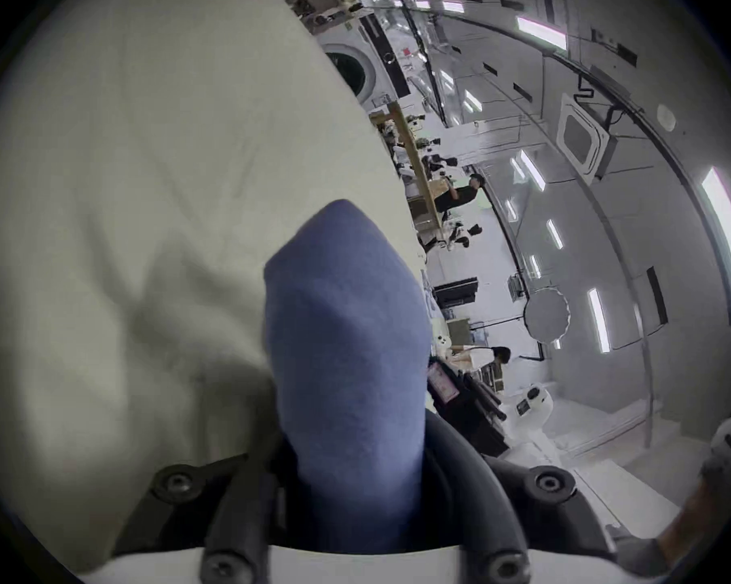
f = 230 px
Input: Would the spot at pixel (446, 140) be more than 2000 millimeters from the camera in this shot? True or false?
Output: true
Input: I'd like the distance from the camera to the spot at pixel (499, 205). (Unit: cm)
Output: 550.3 centimeters
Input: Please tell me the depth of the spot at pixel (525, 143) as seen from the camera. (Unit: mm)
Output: 5027 millimeters
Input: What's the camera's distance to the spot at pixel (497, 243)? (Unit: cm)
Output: 499.5 centimeters
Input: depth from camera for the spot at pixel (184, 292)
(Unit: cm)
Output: 7.8 centimeters
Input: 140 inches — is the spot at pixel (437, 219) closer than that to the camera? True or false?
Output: true
